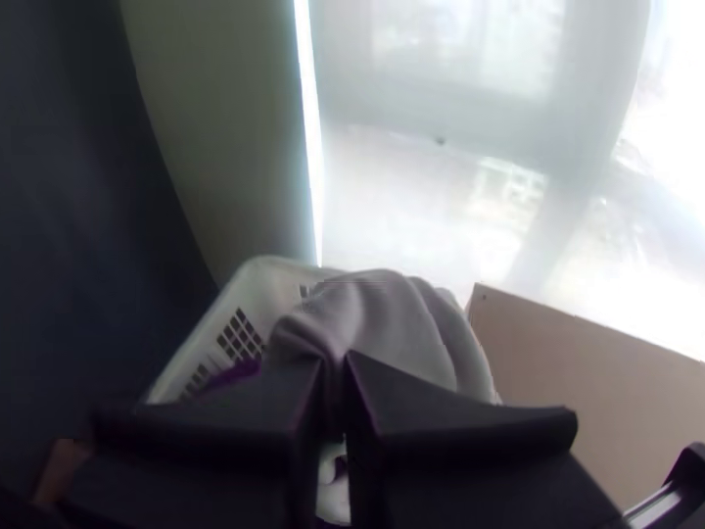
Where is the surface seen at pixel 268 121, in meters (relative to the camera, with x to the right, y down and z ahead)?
(-0.176, -0.307, 0.663)

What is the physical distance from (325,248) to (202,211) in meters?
0.42

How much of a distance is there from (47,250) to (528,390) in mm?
1092

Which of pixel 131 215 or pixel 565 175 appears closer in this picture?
pixel 565 175

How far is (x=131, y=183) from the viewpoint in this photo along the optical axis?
31.21 inches

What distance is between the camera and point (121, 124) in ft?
2.32

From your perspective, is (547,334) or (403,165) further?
(403,165)

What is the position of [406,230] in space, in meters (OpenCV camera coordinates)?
(0.123, -0.076, 0.757)

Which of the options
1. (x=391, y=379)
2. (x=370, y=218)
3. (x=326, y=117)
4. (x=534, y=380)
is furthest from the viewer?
(x=370, y=218)

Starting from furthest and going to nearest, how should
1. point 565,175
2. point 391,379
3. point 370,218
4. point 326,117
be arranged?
point 370,218
point 326,117
point 565,175
point 391,379

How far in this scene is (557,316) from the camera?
518 mm

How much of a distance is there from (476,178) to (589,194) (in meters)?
0.24

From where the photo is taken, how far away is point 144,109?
2.455 feet

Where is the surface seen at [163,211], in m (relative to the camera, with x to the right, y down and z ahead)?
(-0.575, -0.167, 0.907)

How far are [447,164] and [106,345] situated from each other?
103.6 centimetres

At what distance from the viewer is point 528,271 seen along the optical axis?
27.45 inches

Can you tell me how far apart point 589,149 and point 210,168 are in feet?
2.90

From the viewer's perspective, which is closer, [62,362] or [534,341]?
[534,341]

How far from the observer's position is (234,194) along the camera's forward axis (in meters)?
0.86

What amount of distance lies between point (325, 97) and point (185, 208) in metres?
0.63

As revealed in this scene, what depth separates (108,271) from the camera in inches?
30.89

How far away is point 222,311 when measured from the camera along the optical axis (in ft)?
1.82

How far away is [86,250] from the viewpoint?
71.5 centimetres
